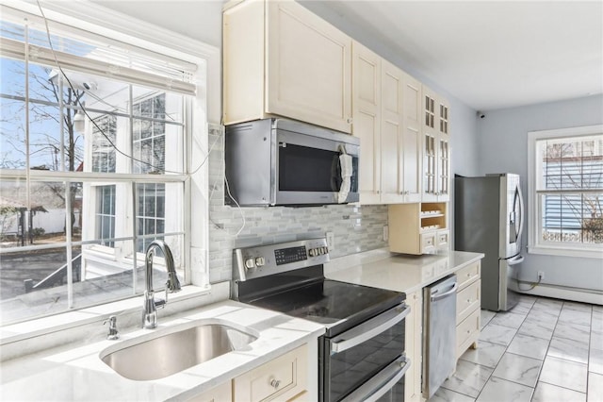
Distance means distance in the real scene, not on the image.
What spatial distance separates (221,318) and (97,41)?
47.9 inches

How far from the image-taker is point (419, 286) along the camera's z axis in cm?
216

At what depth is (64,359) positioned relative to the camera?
117 cm

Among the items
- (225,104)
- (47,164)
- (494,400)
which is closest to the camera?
(47,164)

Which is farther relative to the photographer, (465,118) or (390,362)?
(465,118)

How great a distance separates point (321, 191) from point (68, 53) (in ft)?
3.87

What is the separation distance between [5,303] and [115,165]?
0.64 metres

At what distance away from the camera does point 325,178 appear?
1.84 m

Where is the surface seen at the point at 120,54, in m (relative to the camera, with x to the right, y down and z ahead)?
(-0.76, -0.61, 1.53)

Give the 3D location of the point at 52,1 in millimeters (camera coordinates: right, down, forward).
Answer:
(-855, -683, 1253)

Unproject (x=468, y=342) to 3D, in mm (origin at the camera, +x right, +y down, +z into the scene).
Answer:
(1392, 1172, 3041)

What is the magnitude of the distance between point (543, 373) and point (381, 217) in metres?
1.72

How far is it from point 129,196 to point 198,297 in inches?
21.6

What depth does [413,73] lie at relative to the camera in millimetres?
3602

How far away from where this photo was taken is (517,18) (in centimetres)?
259

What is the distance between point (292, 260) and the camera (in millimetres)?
2070

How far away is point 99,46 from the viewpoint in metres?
1.48

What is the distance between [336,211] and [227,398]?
160 centimetres

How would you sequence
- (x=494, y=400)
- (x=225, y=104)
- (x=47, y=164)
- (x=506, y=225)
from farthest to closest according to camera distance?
(x=506, y=225) > (x=494, y=400) > (x=225, y=104) > (x=47, y=164)

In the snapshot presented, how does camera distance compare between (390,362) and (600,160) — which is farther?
(600,160)

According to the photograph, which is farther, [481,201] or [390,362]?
[481,201]

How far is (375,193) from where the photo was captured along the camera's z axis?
233 centimetres

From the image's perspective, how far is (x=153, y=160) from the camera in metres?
1.71
